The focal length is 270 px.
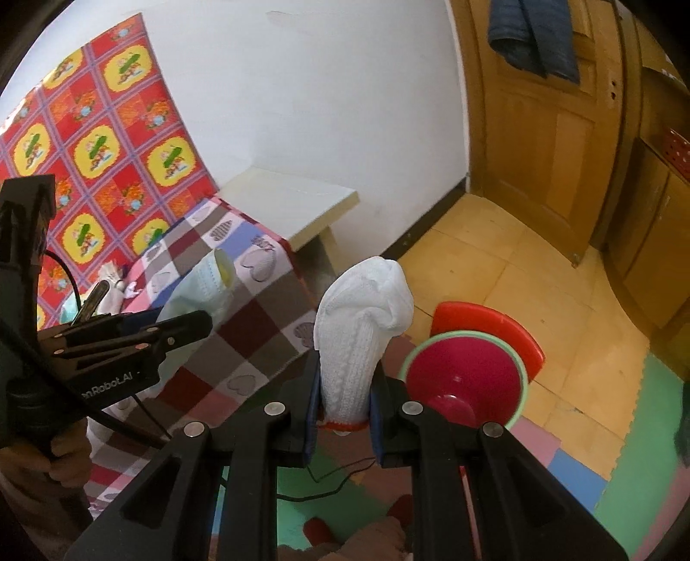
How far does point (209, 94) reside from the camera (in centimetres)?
45.1

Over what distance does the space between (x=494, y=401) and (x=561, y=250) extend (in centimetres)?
110.4

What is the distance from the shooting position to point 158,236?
541 millimetres

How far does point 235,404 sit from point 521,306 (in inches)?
44.39

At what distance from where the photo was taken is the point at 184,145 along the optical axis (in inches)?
18.90

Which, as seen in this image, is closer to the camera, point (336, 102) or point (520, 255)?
point (336, 102)

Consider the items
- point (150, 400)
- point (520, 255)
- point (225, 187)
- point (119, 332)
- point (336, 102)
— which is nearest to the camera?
point (119, 332)

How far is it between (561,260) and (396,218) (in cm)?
92.5

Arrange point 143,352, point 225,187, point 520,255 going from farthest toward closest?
point 520,255 → point 225,187 → point 143,352

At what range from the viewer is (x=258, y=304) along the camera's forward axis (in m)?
0.36

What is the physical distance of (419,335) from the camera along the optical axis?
1041mm

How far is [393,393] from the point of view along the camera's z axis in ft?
0.29

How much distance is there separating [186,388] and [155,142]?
0.54 meters

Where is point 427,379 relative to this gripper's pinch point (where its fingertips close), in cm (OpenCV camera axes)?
(18.8, 17.2, 44.5)

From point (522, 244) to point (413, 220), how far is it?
2.056ft

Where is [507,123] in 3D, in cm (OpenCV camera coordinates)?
(84.2, -86.8, 99.0)

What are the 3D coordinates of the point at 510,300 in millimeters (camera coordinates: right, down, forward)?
(729, 47, 1016)

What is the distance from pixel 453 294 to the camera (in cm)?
111.8

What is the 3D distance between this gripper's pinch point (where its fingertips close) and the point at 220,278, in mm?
102

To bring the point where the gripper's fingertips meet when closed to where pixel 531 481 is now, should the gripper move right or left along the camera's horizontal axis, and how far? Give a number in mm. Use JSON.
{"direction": "right", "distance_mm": 47}

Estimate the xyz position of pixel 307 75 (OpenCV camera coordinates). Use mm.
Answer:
(-113, -626, 583)

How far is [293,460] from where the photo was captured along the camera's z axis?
64mm

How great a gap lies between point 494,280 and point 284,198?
1.04 metres

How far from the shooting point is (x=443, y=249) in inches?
51.24

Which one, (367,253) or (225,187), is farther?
(367,253)

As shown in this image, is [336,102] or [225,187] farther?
[336,102]

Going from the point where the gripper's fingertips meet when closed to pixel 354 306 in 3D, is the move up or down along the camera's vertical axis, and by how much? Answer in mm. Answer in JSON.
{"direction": "up", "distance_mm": 30}
